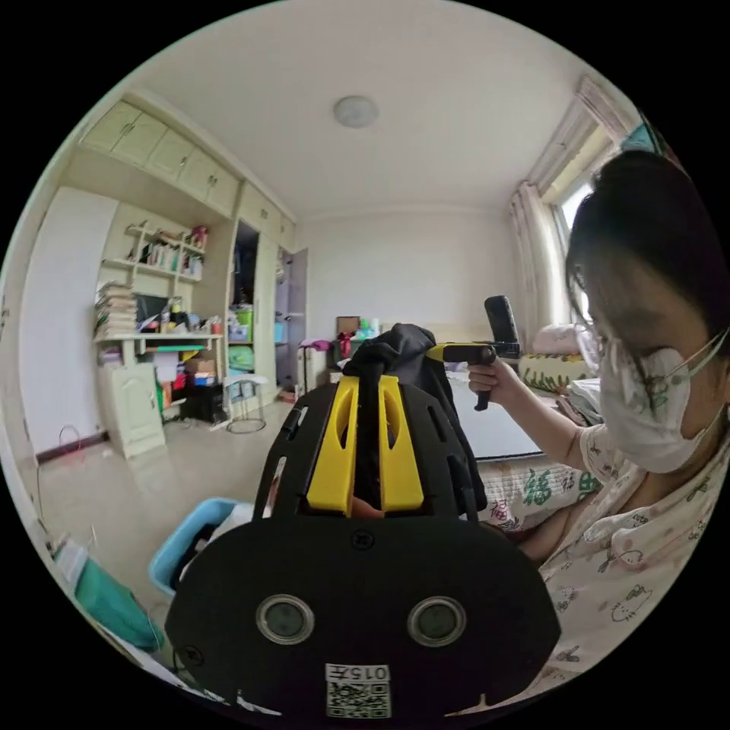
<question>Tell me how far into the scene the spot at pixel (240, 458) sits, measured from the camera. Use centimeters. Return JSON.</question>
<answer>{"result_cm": 197}</answer>
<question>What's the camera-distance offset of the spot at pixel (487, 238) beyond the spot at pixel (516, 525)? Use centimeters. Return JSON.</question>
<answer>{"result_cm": 280}</answer>
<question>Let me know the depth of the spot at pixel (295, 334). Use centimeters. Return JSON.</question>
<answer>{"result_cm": 439}</answer>
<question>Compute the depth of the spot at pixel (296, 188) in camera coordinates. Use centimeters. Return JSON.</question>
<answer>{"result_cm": 314}</answer>
